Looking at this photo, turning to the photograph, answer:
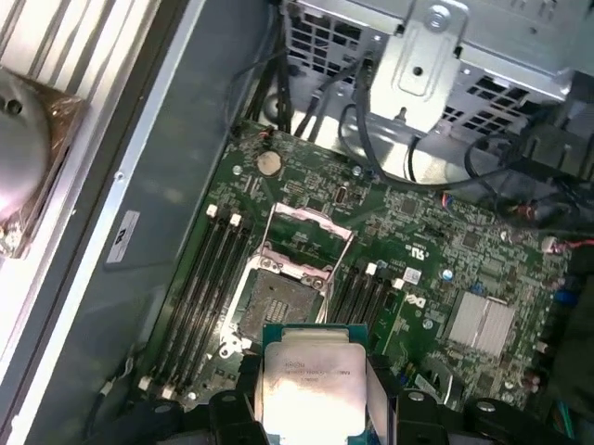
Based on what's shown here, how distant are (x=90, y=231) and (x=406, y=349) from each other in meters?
0.251

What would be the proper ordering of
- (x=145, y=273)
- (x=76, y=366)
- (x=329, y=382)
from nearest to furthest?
(x=329, y=382)
(x=76, y=366)
(x=145, y=273)

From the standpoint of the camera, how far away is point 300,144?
0.313 meters

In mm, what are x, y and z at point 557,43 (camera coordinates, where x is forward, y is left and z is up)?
(231, -167, 117)

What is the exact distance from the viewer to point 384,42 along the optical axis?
24.3 cm

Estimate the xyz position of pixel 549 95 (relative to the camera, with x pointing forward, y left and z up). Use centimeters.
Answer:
(23.3, -16.3, 8.4)

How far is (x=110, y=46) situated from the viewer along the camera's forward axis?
0.341 metres

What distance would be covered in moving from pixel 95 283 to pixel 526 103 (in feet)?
0.959

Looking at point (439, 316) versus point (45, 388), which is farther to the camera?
point (439, 316)

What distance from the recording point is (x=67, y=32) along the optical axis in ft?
1.123

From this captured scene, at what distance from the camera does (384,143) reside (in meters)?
0.326

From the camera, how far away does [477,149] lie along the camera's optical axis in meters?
0.325

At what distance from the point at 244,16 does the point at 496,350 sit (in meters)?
0.314

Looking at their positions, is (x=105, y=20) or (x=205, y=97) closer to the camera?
(x=205, y=97)

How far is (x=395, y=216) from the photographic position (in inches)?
12.16

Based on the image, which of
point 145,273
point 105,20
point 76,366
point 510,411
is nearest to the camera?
point 510,411

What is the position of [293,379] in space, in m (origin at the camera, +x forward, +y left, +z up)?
(0.152, 0.000, -0.063)

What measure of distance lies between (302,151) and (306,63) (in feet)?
0.250

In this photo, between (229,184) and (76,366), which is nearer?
(76,366)

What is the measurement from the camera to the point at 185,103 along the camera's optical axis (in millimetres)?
197

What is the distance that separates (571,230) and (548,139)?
108mm

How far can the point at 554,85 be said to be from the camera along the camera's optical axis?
9.16 inches

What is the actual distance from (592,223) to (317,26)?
271 millimetres
